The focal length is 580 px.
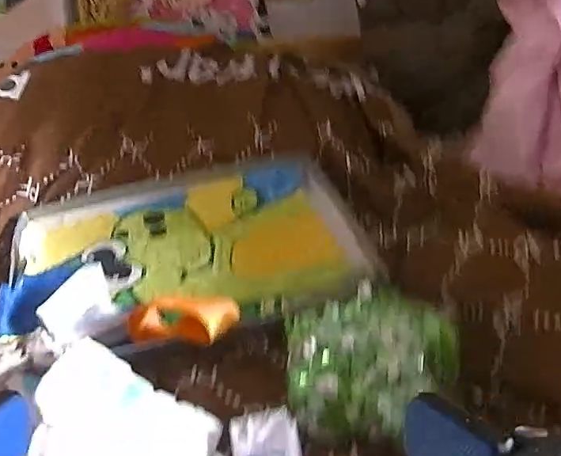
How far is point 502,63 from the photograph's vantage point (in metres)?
0.563

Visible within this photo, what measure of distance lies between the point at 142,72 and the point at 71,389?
57.1cm

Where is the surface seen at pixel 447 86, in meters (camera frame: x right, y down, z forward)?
(0.236, -0.197, 0.785)

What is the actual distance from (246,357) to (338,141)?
0.331 m

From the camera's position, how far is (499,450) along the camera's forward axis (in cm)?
8.8

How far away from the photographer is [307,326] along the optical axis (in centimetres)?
43.5

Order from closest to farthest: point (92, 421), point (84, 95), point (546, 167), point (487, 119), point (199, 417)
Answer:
point (92, 421), point (199, 417), point (546, 167), point (487, 119), point (84, 95)

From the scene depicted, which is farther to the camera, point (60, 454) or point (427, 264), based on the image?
point (427, 264)

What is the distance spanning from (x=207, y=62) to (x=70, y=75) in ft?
0.667

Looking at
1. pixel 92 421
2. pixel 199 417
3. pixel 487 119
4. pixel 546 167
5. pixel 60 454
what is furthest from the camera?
pixel 487 119

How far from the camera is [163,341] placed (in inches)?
18.82

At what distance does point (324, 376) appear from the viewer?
38.5 centimetres

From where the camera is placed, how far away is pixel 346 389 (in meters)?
0.381

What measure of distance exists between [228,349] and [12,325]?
202mm

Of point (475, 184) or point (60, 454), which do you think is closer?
point (60, 454)

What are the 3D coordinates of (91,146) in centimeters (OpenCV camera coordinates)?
(-24.3, -10.7, 73.0)

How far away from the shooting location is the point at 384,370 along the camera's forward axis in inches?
15.01

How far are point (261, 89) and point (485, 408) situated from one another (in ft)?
1.741

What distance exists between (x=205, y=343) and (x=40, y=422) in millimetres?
184

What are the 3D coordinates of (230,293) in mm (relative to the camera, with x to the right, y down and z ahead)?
(-48, 63, 568)

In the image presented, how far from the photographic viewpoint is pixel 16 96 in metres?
0.787

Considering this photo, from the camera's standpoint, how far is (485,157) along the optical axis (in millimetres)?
588

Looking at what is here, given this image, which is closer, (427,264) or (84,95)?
(427,264)
